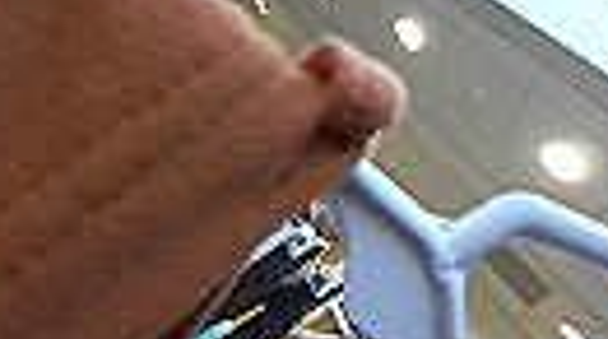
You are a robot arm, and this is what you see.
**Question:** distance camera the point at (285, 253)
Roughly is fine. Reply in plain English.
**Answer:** Close to 1.1 meters.

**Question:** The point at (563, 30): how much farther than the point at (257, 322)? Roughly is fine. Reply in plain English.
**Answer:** Around 0.4 meters deeper.

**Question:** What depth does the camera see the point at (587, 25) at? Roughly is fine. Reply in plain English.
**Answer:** Roughly 1.6 meters.

